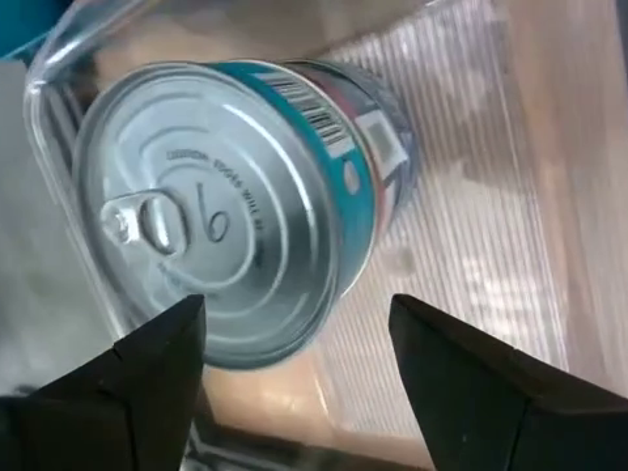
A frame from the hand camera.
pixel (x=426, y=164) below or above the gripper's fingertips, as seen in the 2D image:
above
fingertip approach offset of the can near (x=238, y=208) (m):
0.017
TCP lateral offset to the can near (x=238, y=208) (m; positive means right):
-0.014
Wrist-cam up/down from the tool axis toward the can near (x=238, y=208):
up
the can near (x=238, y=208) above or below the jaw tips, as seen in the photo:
above
